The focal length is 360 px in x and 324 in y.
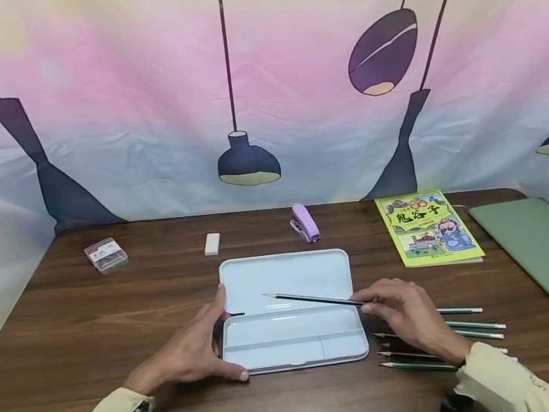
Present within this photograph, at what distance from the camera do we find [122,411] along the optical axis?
14.85 inches

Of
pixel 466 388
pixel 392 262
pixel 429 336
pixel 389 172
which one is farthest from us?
pixel 389 172

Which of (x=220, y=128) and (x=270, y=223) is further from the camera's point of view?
(x=270, y=223)

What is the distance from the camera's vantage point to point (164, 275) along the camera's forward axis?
2.076 feet

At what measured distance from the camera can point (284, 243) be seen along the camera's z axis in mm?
690

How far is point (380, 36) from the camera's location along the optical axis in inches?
17.90

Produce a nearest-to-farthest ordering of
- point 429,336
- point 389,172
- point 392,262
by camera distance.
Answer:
point 429,336 → point 392,262 → point 389,172

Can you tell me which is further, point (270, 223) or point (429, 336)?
point (270, 223)

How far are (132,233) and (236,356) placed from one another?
0.37 metres

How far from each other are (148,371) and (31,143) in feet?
1.35

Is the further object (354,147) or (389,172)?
(389,172)

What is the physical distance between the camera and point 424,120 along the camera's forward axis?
1.973ft

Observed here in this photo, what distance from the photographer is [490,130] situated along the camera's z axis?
62.2 cm

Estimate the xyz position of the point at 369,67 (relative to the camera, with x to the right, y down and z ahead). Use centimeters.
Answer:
(13.5, -21.8, 49.4)

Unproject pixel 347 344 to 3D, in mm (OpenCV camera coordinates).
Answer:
(103, 215, 507)

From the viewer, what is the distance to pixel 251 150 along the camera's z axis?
0.61 metres

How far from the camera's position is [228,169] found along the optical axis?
644 mm

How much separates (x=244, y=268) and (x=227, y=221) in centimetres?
20.9

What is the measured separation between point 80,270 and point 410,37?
2.207ft

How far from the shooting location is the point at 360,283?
0.60m

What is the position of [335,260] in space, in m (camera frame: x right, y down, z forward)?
(0.097, 0.095, 0.565)

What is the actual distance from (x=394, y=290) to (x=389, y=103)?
1.050 feet

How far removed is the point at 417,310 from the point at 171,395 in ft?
1.11
